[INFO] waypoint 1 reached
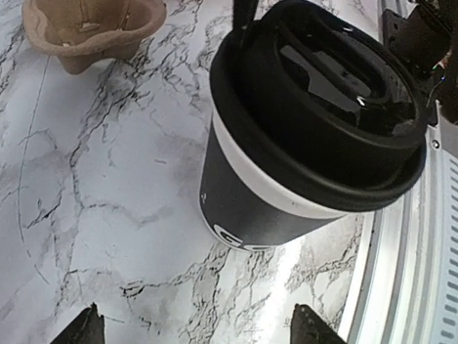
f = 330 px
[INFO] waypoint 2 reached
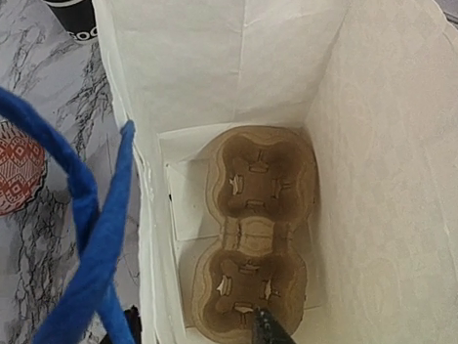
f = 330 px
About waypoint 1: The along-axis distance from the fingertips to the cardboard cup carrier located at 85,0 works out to twenty-two centimetres.
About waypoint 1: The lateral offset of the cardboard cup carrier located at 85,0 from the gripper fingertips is nine centimetres to the left.
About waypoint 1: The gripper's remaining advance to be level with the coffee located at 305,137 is two centimetres.
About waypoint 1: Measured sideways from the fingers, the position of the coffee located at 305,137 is three centimetres to the right.
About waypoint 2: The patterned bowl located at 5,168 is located thirty-eight centimetres from the end effector's fingertips.
